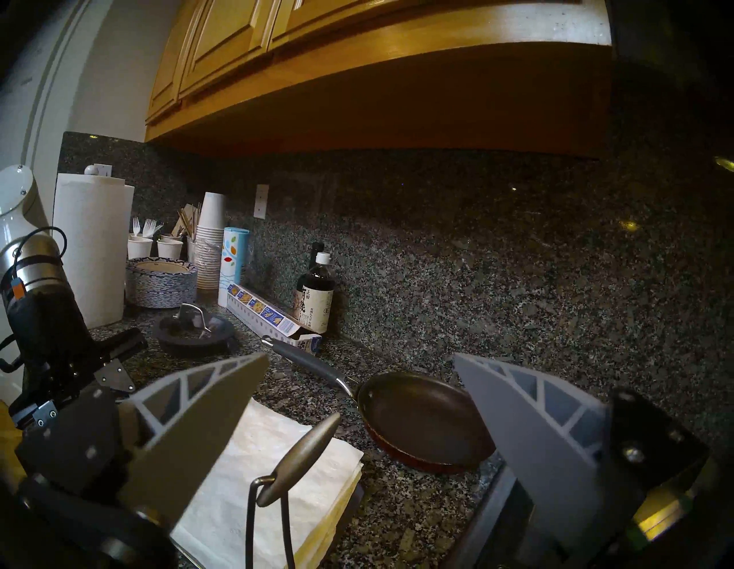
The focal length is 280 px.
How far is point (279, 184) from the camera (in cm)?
84.0
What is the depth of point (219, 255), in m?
0.818
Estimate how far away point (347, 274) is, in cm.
68.3
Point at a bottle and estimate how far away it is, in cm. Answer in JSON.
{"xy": [317, 295], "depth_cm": 59.6}
